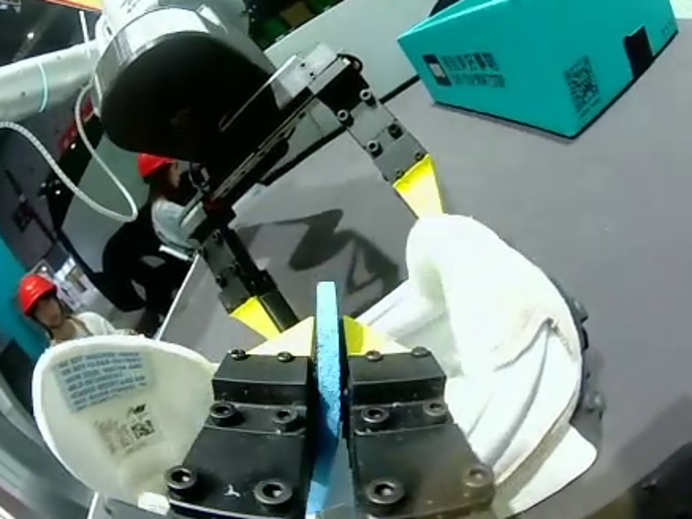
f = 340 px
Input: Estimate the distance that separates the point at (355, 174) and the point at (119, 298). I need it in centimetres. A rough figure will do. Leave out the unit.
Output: 339
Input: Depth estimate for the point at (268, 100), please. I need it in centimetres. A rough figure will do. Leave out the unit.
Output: 14
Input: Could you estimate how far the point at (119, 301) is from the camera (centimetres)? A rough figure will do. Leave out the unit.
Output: 294
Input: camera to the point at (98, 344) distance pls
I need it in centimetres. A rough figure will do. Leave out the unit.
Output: 8
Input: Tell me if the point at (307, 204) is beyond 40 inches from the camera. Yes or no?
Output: no
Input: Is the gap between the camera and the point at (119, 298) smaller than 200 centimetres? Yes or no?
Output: no
